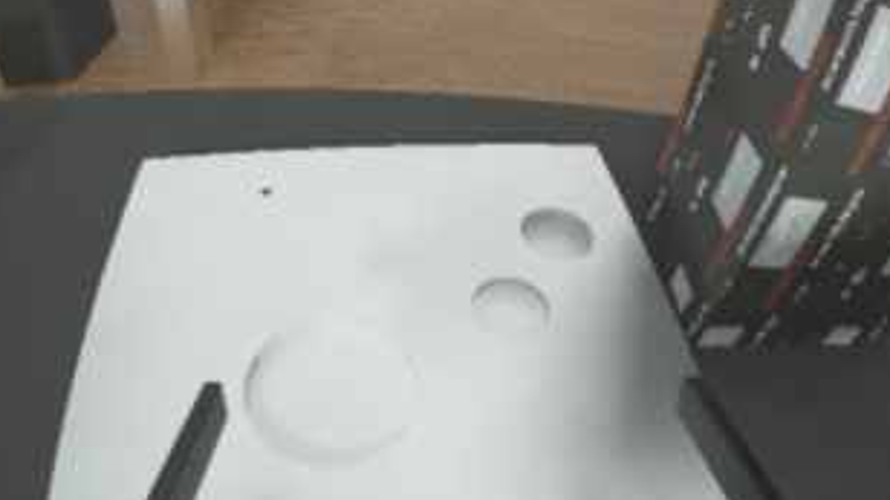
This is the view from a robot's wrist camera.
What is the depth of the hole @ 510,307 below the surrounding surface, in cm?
0.4 cm.

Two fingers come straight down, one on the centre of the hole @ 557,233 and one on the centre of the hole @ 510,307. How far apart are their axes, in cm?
4.3 cm.

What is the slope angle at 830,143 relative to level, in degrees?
90°.

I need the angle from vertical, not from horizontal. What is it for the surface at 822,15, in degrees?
0°.

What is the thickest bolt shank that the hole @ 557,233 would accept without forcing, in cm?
2.9 cm.

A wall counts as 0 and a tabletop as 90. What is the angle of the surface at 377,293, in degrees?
90°.

